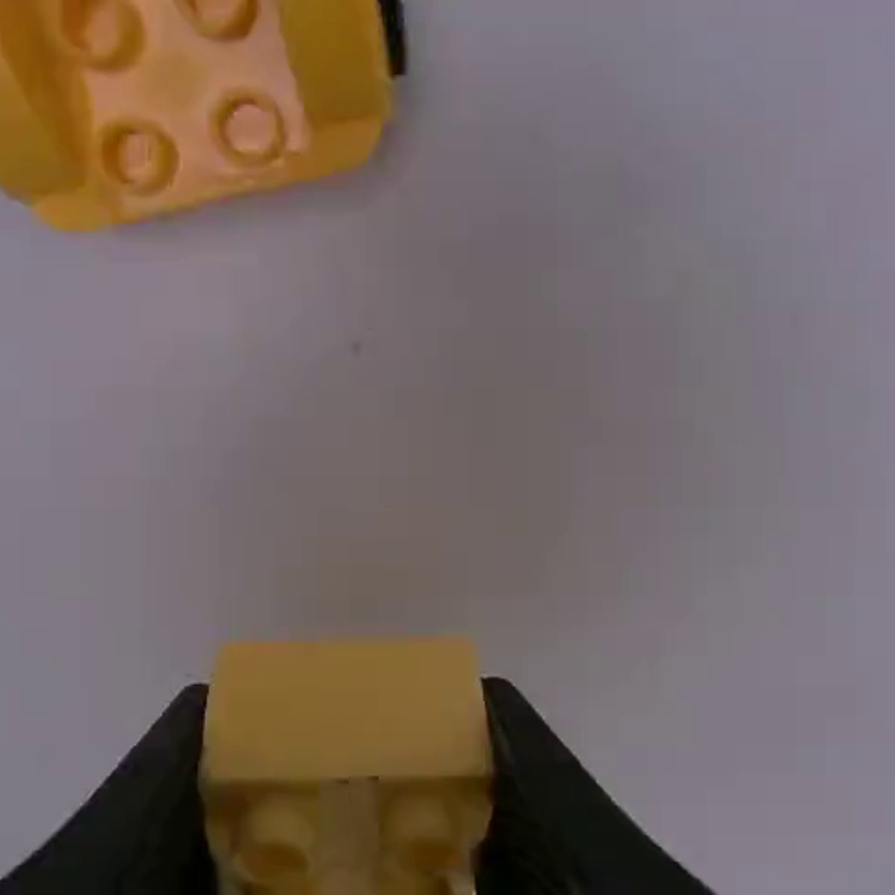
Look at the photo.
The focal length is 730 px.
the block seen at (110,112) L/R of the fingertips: left
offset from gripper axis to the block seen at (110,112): 3.2 centimeters to the left, 7.2 centimeters up
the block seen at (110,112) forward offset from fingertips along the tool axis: 3.4 centimeters
